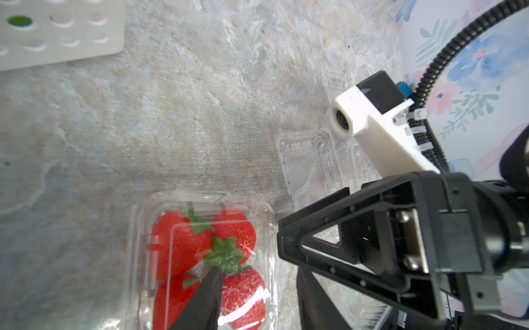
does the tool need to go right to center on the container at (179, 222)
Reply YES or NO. NO.
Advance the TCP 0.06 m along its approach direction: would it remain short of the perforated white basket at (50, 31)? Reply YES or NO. YES.
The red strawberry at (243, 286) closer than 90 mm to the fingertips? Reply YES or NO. YES.
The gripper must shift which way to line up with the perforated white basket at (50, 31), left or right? The answer is left.
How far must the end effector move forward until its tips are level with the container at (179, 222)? 28 mm forward.
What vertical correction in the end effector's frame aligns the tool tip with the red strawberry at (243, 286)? Go 42 mm down.
